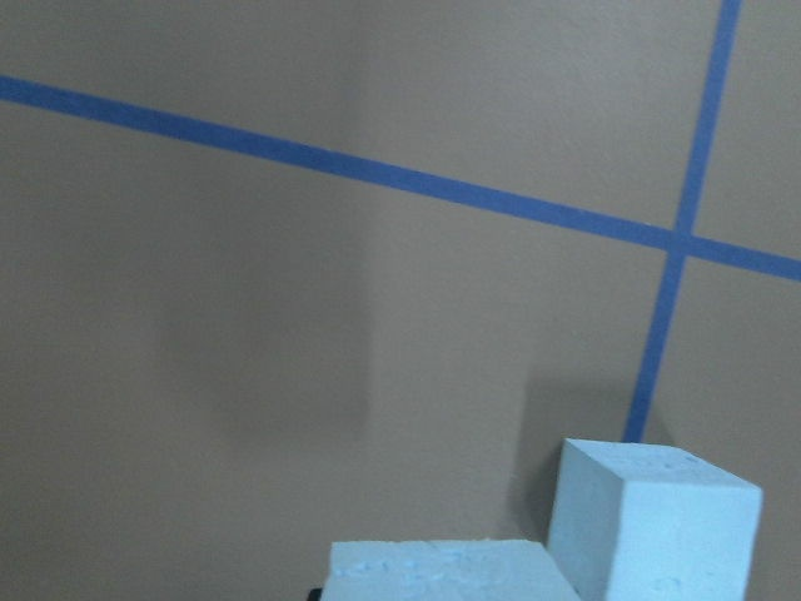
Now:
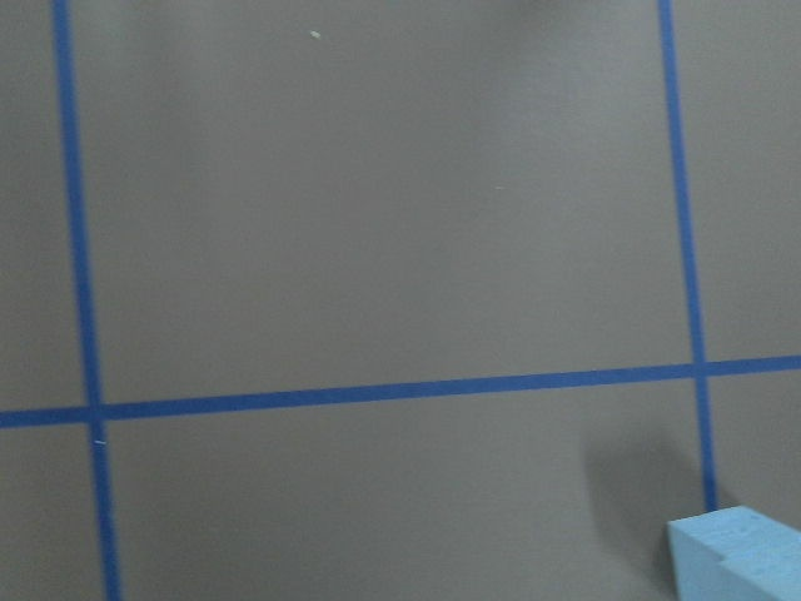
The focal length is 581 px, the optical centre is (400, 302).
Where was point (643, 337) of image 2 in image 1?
[609, 168]
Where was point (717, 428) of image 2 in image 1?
[674, 330]
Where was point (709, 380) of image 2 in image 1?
[686, 260]
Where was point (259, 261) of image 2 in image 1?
out of view
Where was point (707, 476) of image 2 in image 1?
[641, 392]
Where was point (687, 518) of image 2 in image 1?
[594, 441]
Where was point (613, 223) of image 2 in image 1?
out of view
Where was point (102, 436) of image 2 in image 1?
out of view
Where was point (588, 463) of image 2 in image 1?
[479, 321]
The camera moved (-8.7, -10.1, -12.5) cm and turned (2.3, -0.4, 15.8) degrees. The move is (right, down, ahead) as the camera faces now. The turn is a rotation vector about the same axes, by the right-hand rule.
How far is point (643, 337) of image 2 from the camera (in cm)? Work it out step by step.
Match in image 1: (609, 168)
Lens distortion: small
Without the rotation = (609, 168) rotated by (-2.3, 0.4, -15.8) degrees = (570, 140)
Disparity in y = 140 - 337 = -197 px
Pixels from centre = 140 - 302 = -162 px
Depth = (focal length * move down - pixels from centre * move ahead) / disparity = (581 * (-10.1) - (-162) * (-12.5)) / (-197) = (-5868.1 - 2025) / (-197) = -7893.1 / (-197) = 40.1 cm
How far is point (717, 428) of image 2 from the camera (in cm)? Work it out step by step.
Match in image 1: (674, 330)
Lens distortion: small
Without the rotation = (674, 330) rotated by (-2.3, 0.4, -15.8) degrees = (679, 277)
Disparity in y = 277 - 428 = -151 px
Pixels from centre = 277 - 302 = -25 px
Depth = (focal length * move down - pixels from centre * move ahead) / disparity = (581 * (-10.1) - (-25) * (-12.5)) / (-151) = (-5868.1 - 312.5) / (-151) = -6180.6 / (-151) = 40.9 cm
